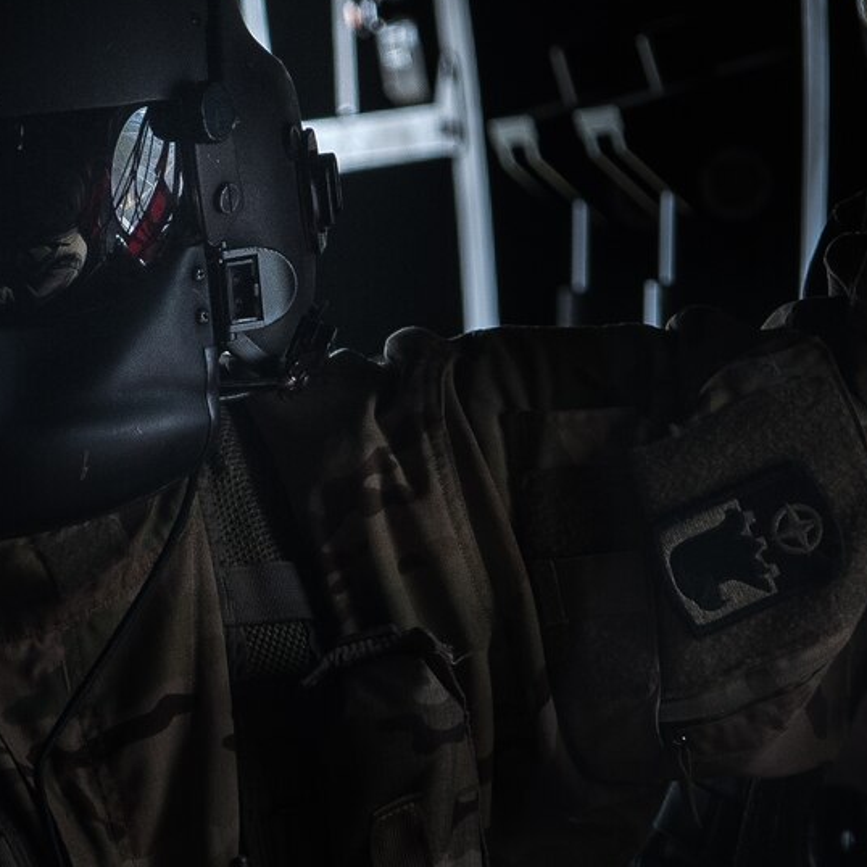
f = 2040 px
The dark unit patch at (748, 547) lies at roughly 0.948 m from the camera.
